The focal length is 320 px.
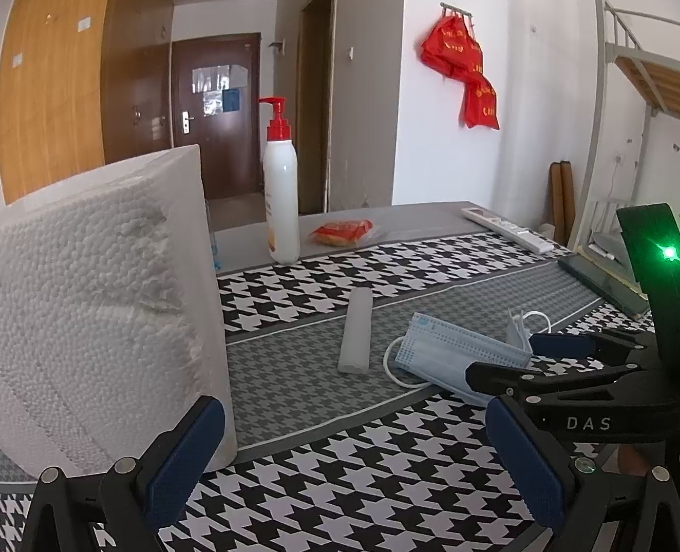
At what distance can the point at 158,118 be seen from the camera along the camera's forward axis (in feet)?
8.843

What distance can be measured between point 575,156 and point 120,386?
283.5cm

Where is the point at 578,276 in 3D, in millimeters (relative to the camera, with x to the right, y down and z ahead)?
(348, -8, 367)

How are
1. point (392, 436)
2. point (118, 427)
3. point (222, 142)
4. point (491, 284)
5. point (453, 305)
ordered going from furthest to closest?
point (222, 142) → point (491, 284) → point (453, 305) → point (392, 436) → point (118, 427)

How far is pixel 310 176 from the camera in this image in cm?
279.7

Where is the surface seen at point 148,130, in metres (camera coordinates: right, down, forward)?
(-2.062, -1.611, 2.691)

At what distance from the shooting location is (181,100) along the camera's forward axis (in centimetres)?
286.1

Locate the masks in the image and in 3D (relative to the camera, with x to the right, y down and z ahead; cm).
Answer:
[452,353], at (7.8, 5.3, 20.5)

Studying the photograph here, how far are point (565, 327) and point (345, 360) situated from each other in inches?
9.53

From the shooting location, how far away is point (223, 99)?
10.051 ft

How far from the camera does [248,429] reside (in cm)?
18.2

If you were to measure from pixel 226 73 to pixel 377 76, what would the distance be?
8.336 feet

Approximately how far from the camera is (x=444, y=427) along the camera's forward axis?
0.183m

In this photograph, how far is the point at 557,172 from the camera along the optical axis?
1.845 m

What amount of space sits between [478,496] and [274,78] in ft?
12.953

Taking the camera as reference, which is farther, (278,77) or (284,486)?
(278,77)

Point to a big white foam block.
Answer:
(80, 298)

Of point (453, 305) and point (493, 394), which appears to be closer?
point (493, 394)

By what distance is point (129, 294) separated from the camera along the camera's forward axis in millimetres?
92
